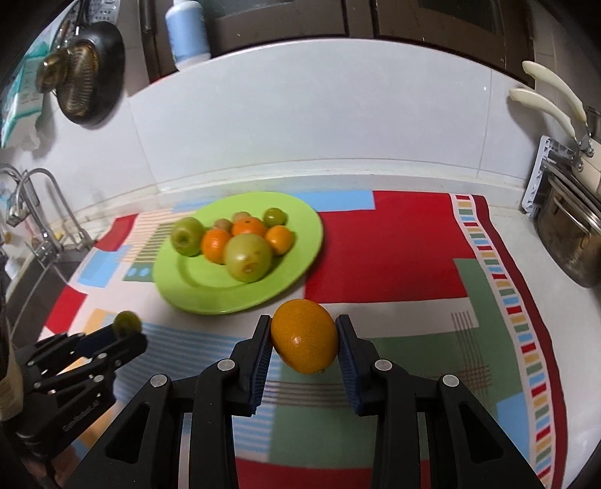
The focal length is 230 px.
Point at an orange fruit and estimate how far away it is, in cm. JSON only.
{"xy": [303, 330], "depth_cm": 9.9}
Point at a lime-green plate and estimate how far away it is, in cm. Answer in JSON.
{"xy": [199, 286], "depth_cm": 23.9}
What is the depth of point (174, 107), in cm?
26.3
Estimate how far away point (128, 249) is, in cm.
32.3
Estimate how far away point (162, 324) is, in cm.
21.2
